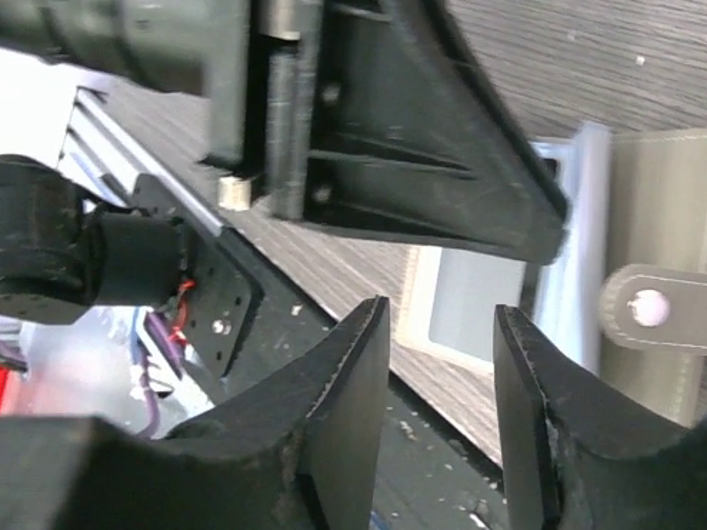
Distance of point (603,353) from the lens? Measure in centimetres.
18.3
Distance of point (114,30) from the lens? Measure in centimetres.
17.9
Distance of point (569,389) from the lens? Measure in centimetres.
8.8
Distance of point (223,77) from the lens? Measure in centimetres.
16.4
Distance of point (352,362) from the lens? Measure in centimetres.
10.5
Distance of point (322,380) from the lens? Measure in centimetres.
9.7
